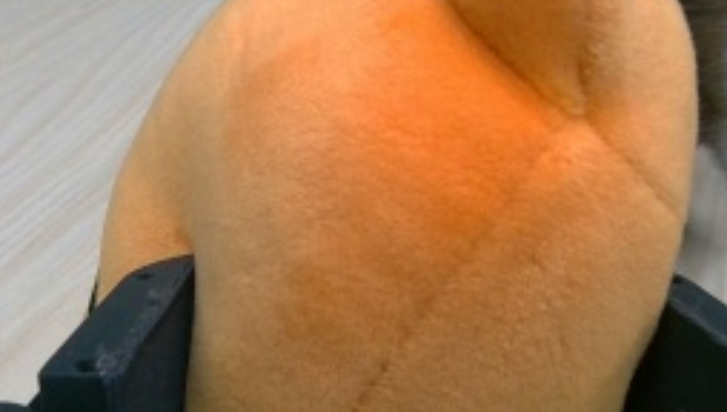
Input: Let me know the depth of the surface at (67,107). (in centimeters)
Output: 30.0 cm
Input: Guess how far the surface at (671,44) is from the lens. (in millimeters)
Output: 72 mm
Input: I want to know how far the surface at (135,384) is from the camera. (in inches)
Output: 2.6 in
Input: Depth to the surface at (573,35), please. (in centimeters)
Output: 6.6 cm
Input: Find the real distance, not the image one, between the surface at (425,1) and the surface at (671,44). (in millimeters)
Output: 28 mm
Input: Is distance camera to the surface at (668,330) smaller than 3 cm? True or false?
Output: False
